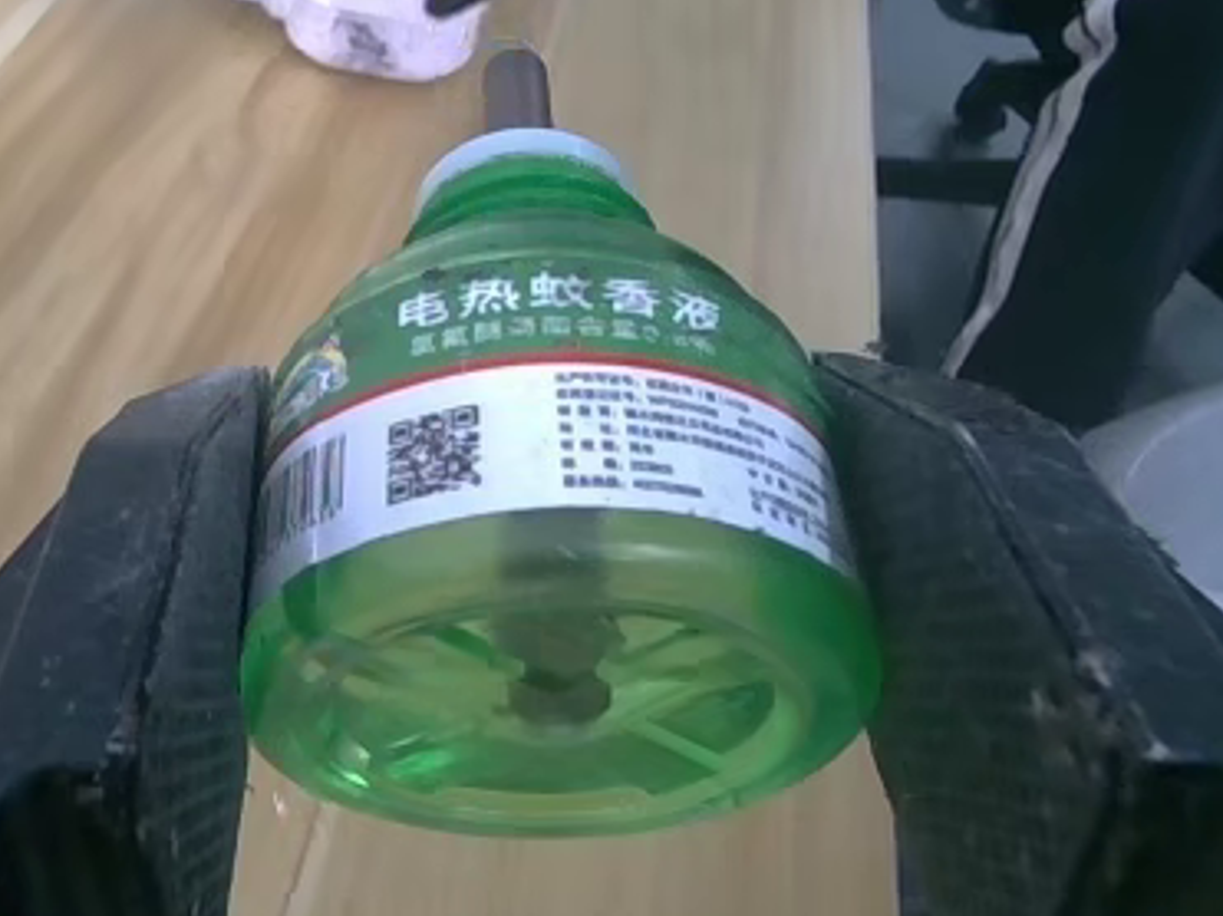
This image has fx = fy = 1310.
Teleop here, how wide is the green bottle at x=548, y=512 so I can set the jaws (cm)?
3.5 cm

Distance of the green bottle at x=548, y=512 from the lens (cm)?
7.0 cm

